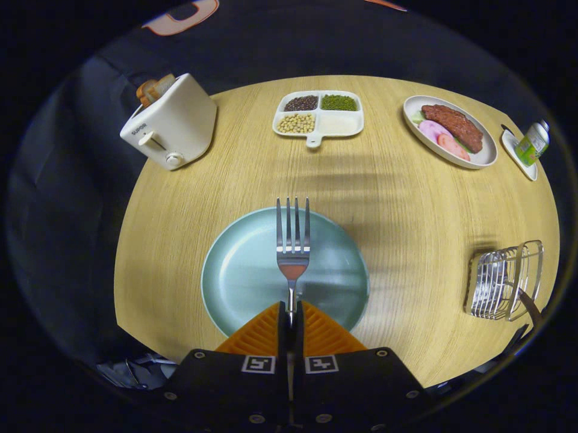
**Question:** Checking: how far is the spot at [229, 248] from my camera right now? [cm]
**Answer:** 24.8 cm

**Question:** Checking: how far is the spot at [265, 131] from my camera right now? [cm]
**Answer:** 34.4 cm

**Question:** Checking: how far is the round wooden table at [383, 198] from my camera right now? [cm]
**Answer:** 24.2 cm

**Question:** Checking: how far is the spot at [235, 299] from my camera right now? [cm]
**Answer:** 23.1 cm

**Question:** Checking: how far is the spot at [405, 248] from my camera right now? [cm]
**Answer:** 21.1 cm

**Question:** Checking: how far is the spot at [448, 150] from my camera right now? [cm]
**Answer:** 22.2 cm

